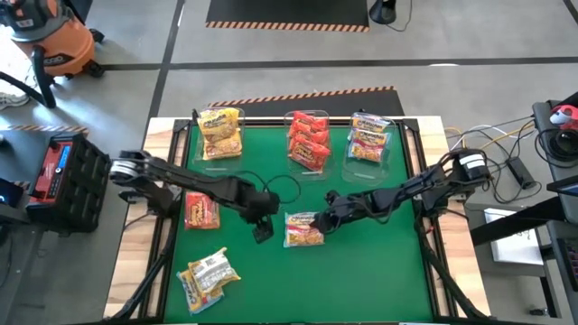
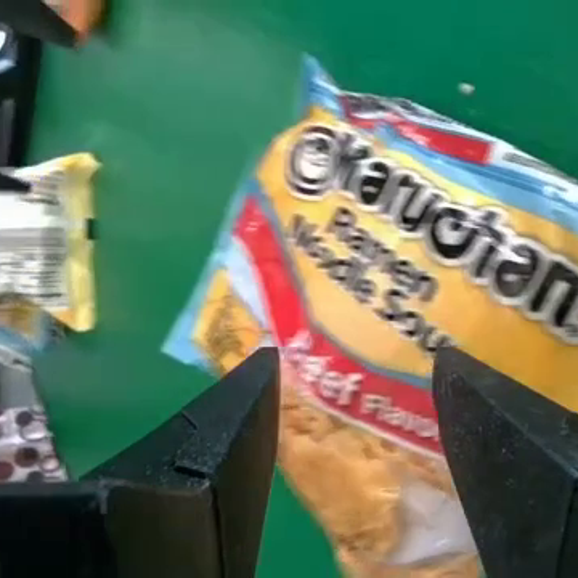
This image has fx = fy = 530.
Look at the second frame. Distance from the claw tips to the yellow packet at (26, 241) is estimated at 31.2 cm.
